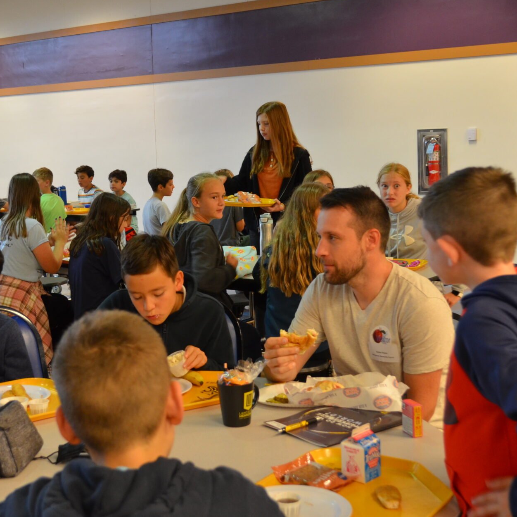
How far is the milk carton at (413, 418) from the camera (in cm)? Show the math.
Edges: (411, 399), (413, 437)
True span parallel to the image plane ≈ 9.8 cm
Span in pixels = √((413 - 411)² + (437 - 399)²) = 38 px
Focal length ≈ 700 px
Distance = focal length × true span / span in pixels = 700 × 9.8 / 38 = 180.5 cm
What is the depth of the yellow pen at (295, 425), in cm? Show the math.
Edges: (277, 431), (317, 419)
True span parallel to the image plane ≈ 11.3 cm
Span in pixels = √((317 - 277)² + (431 - 419)²) = 42 px
Distance = focal length × true span / span in pixels = 700 × 11.3 / 42 = 188.3 cm
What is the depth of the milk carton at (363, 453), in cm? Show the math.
Edges: (365, 423), (365, 483)
True span parallel to the image plane ≈ 13.5 cm
Span in pixels = 483 - 423 = 60 px
Distance = focal length × true span / span in pixels = 700 × 13.5 / 60 = 157.5 cm
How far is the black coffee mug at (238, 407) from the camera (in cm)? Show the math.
Edges: (238, 384), (238, 427)
True span parallel to the image plane ≈ 11.7 cm
Span in pixels = 427 - 384 = 43 px
Distance = focal length × true span / span in pixels = 700 × 11.7 / 43 = 190.5 cm
